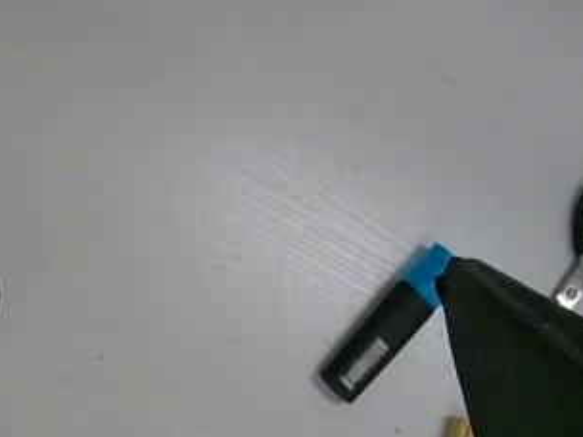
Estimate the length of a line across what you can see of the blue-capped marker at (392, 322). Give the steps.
Actual size ≈ 10.7 cm
Edges: (332, 391), (452, 254)
Apparent size = √((452 - 332)² + (391 - 254)²) = 182 px
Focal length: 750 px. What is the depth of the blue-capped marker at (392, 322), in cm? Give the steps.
Depth = focal length · actual size / apparent size = 750 · 10.7 / 182 = 44.1 cm
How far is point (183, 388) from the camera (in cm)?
39.4
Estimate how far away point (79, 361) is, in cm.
38.1
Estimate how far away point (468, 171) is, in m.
0.47
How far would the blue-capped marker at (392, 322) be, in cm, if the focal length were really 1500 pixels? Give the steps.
Depth = focal length · actual size / apparent size = 1500 · 10.7 / 182 = 88.2 cm
